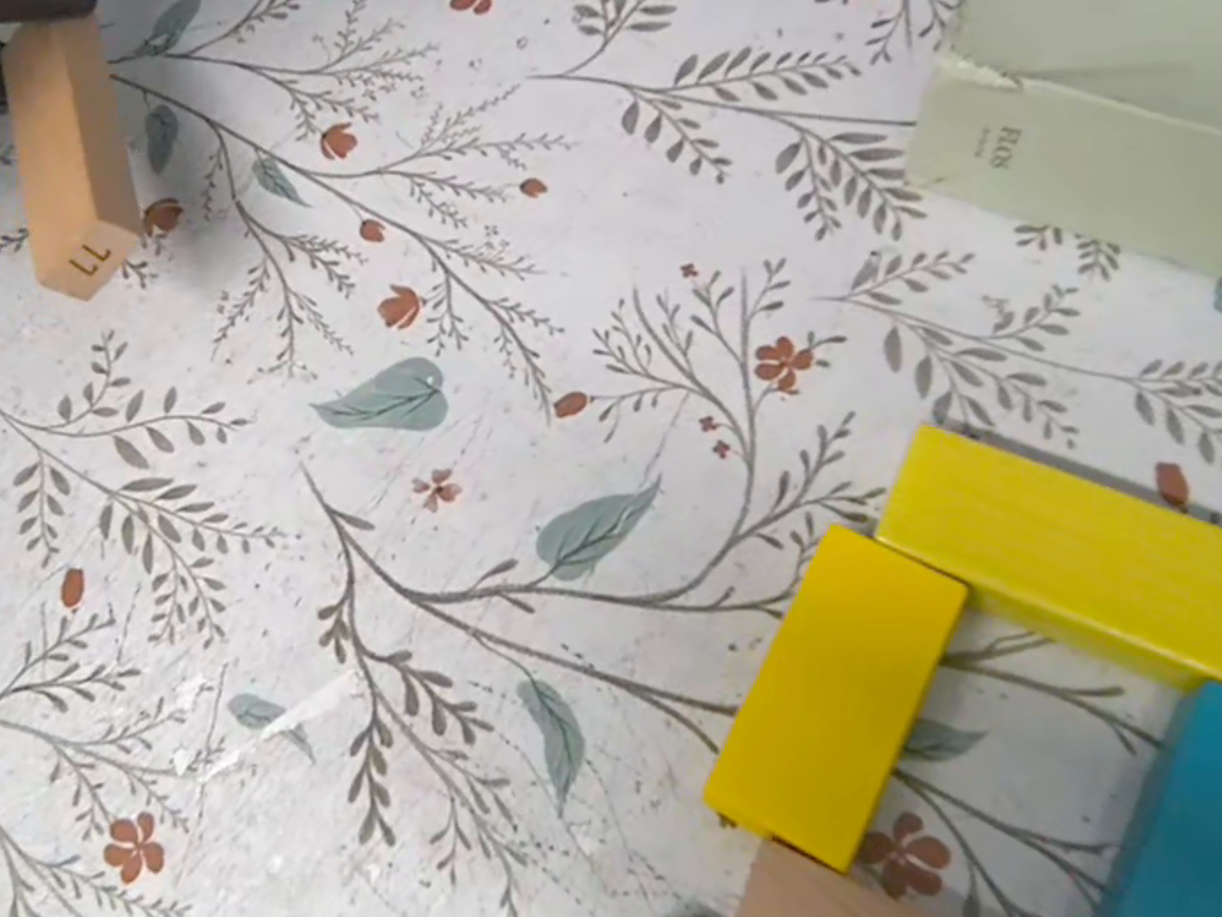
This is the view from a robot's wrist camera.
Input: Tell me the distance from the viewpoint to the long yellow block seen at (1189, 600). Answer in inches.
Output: 9.2 inches
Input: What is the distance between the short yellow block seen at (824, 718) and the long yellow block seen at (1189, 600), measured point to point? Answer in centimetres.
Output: 7.5 centimetres
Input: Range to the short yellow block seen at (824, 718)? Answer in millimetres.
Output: 236 millimetres
